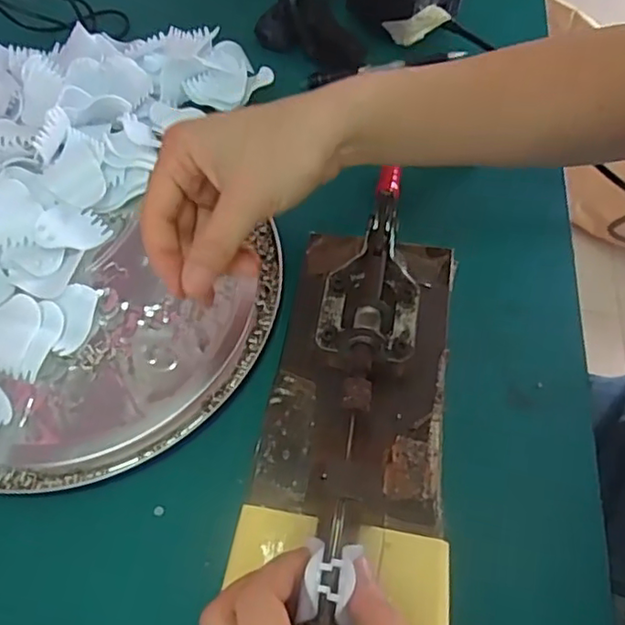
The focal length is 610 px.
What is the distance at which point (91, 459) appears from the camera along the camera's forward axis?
34.2 centimetres

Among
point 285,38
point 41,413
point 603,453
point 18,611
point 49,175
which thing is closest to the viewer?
point 18,611

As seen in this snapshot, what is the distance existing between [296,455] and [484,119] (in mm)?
212

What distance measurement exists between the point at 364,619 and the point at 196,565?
0.326 ft

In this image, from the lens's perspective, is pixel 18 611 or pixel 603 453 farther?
pixel 603 453

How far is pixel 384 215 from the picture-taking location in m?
0.356

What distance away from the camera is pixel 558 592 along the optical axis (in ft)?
1.081

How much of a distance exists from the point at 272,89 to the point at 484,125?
0.208 m

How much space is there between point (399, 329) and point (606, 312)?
104.4cm

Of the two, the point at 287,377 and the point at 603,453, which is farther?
the point at 603,453

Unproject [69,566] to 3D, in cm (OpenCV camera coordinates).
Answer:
(-12.7, 13.0, 32.2)

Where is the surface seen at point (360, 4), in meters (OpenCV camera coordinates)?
(0.041, -0.269, 0.509)

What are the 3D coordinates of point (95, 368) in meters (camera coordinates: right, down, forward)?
(-0.130, 0.032, 0.362)

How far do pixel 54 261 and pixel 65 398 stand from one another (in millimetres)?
92

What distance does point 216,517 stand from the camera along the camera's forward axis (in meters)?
0.329

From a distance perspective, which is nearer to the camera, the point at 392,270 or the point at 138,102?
the point at 392,270

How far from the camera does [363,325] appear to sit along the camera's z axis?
1.054 ft

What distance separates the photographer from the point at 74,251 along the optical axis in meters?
0.395

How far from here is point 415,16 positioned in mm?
486

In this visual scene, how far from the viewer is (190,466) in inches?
13.38

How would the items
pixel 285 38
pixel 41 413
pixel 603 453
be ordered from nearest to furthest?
pixel 41 413
pixel 603 453
pixel 285 38

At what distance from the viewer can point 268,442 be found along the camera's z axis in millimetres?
345

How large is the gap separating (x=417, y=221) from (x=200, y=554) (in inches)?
9.85
